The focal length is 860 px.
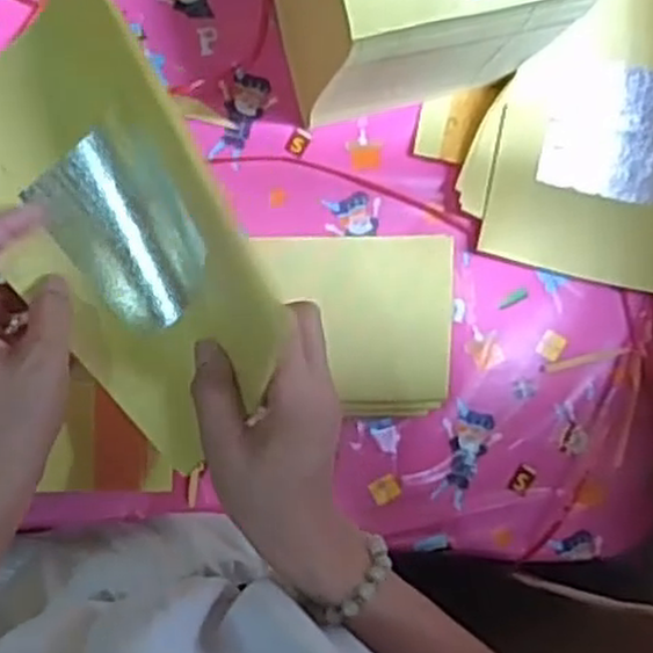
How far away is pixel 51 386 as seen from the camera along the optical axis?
0.378 meters

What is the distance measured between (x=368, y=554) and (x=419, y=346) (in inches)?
8.07

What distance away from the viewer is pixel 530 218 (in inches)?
28.08

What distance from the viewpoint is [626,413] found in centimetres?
71.2

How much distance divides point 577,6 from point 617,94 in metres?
0.158

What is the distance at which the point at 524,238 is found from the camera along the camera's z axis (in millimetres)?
711

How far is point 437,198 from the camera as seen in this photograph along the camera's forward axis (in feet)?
2.273

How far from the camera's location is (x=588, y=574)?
72.7 cm

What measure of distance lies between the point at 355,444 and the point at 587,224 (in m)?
0.248

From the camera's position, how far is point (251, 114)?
0.670m

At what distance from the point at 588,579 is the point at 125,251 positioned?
0.482 meters

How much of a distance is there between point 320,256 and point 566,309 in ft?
0.728

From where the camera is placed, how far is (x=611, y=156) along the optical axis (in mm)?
721

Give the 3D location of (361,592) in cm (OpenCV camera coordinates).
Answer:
(1.4, 12.8, 41.9)

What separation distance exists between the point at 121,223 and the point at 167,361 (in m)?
0.076

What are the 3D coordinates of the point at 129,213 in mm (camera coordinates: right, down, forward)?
(-103, -58, 435)

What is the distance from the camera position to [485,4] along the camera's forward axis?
0.550 metres

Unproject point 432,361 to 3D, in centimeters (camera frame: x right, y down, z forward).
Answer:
(6.7, 2.5, 61.4)
